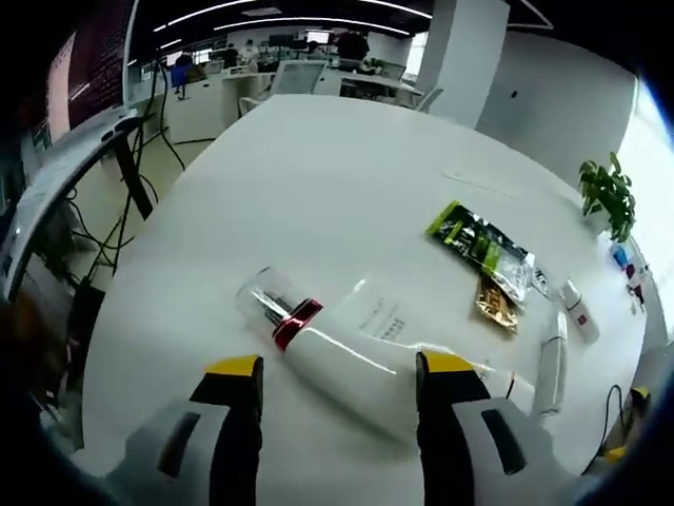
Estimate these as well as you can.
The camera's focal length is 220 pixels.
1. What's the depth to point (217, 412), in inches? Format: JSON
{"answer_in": 2}
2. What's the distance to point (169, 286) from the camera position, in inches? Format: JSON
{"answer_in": 6}
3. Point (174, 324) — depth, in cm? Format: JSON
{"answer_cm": 14}
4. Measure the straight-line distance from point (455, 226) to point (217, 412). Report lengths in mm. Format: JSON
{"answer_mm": 294}
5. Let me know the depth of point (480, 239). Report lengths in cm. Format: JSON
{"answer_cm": 25}
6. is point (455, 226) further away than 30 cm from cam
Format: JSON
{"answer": false}
